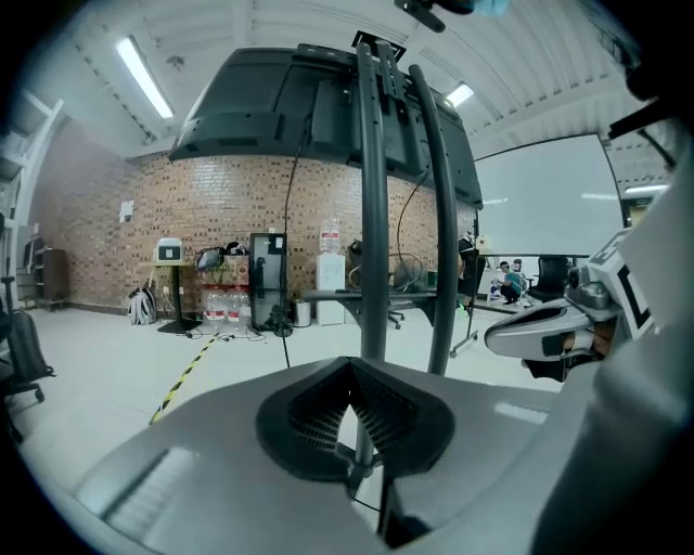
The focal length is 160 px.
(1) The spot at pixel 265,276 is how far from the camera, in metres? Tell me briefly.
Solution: The spot at pixel 265,276 lies at roughly 1.59 metres from the camera.
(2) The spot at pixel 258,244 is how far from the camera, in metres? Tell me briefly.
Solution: The spot at pixel 258,244 lies at roughly 1.54 metres from the camera.
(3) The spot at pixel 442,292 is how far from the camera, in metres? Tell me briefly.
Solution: The spot at pixel 442,292 lies at roughly 0.35 metres from the camera.
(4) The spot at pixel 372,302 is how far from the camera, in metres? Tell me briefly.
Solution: The spot at pixel 372,302 lies at roughly 0.28 metres from the camera.
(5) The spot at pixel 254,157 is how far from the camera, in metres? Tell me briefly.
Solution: The spot at pixel 254,157 lies at roughly 1.78 metres from the camera.
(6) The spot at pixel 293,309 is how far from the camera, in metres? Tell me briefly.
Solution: The spot at pixel 293,309 lies at roughly 1.85 metres from the camera.
